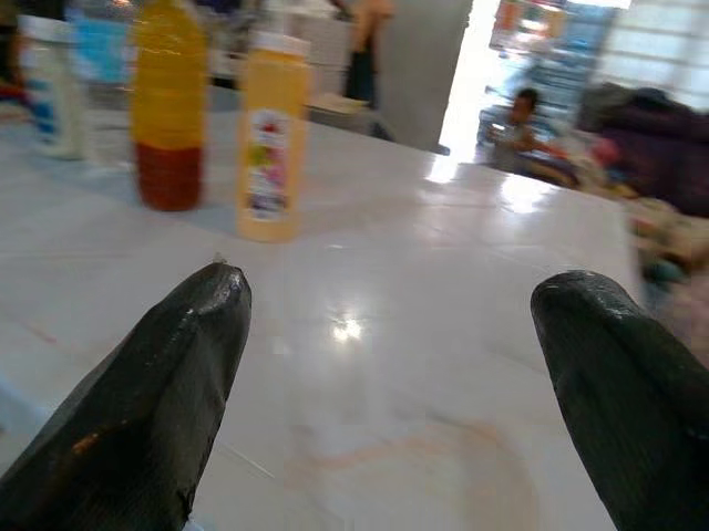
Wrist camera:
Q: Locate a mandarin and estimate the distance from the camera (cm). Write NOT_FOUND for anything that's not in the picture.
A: NOT_FOUND
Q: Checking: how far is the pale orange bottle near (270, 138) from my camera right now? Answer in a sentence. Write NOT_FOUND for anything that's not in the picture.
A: Along the camera's viewing axis, the pale orange bottle near (270, 138) is 34.7 cm out.
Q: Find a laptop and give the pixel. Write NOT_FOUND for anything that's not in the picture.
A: NOT_FOUND
